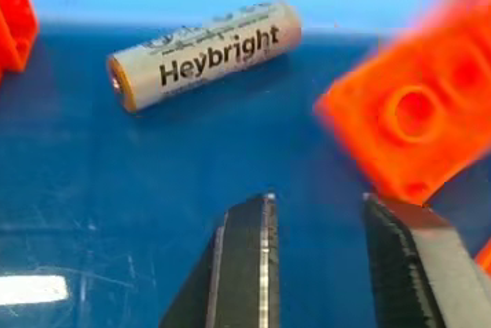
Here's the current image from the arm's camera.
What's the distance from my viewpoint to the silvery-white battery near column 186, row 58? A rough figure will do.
about 14 cm
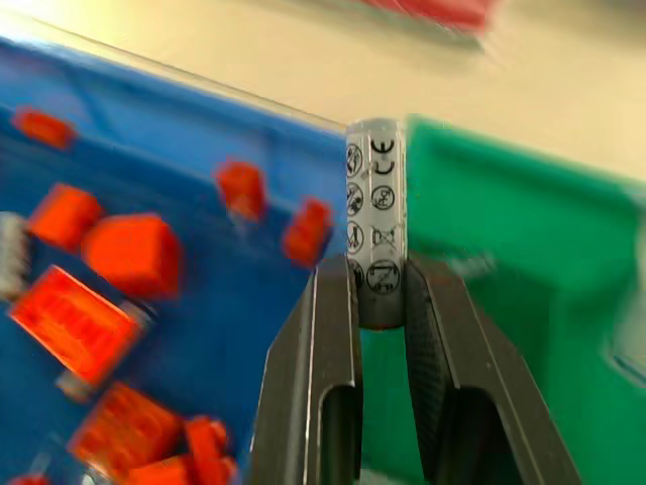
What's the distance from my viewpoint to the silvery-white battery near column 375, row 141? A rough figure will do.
about 9 cm
